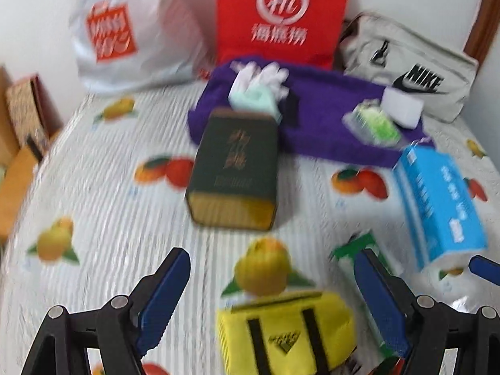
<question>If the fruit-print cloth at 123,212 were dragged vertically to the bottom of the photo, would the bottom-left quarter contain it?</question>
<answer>yes</answer>
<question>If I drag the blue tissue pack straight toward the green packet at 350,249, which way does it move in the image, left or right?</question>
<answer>left</answer>
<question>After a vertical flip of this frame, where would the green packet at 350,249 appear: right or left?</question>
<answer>right</answer>
